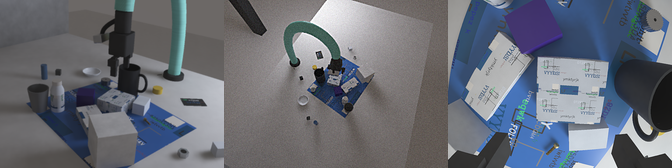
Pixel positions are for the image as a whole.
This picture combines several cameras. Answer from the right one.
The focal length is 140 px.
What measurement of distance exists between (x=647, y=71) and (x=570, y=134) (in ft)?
0.469

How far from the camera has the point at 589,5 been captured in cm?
20.0

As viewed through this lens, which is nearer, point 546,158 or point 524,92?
point 524,92

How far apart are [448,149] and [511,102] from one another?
143mm

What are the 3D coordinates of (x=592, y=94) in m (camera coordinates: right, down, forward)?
(0.045, 0.015, 0.190)

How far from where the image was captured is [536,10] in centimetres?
15.4

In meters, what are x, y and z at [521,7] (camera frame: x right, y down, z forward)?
(-0.047, -0.095, 0.153)

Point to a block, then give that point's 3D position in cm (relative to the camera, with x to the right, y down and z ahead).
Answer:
[588, 136], at (4.4, 8.2, 20.8)

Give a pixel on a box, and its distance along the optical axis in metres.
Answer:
(570, 89), 0.190 metres

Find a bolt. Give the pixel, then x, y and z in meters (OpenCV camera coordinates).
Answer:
[554,146], at (-0.010, 0.117, 0.247)

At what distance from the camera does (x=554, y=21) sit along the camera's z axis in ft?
0.513

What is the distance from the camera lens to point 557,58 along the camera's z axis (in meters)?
0.181

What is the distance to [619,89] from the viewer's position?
208mm

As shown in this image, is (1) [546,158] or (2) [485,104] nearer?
(2) [485,104]

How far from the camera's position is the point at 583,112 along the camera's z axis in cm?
19.7

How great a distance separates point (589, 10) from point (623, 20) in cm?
5.9

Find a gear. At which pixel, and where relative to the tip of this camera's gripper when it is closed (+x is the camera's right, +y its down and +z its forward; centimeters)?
[651,20], offset (15.0, -14.8, 8.5)

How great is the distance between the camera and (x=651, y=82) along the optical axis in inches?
4.89

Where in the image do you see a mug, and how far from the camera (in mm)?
(666,96), 172 mm

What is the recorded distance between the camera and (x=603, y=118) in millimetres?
242

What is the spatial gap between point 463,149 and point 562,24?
25.5 cm
